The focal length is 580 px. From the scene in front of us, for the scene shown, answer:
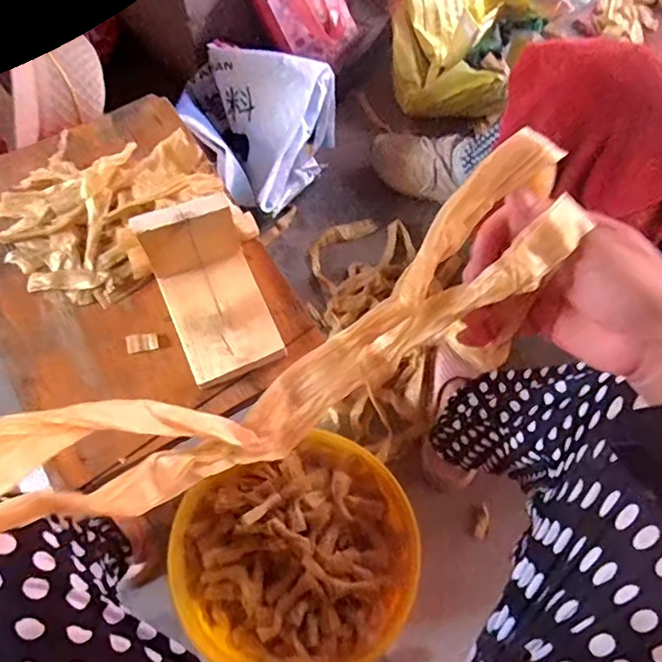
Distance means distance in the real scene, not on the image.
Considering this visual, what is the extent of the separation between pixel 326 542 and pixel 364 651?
0.113 metres

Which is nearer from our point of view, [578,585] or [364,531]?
[578,585]

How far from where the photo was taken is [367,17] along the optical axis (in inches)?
51.15

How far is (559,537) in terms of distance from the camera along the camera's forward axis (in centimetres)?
45.5

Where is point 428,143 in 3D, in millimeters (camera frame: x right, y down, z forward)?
(173, -332, 1028)

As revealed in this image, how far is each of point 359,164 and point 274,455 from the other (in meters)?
0.870

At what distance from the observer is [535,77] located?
727 millimetres

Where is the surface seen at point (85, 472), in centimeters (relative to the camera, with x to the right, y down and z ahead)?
(-18.6, 10.7, 44.0)

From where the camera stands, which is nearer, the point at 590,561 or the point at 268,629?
the point at 590,561

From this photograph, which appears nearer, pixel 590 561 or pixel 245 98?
pixel 590 561

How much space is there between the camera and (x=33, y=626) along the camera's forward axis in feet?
1.192

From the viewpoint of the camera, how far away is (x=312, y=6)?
1009 mm

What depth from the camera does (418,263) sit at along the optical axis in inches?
11.54

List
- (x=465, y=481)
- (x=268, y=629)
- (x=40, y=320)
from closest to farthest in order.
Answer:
(x=40, y=320)
(x=268, y=629)
(x=465, y=481)

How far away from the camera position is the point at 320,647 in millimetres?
586

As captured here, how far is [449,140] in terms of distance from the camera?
100.4 cm

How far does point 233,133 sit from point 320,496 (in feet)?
2.269

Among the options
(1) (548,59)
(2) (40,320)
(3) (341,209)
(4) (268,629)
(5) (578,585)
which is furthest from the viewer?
(3) (341,209)

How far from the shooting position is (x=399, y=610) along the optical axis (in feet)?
1.987

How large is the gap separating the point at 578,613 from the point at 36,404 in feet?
1.445

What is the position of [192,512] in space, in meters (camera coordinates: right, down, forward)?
(-0.148, 0.194, 0.622)

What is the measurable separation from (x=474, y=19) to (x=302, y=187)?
15.53 inches

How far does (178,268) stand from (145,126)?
0.663 ft
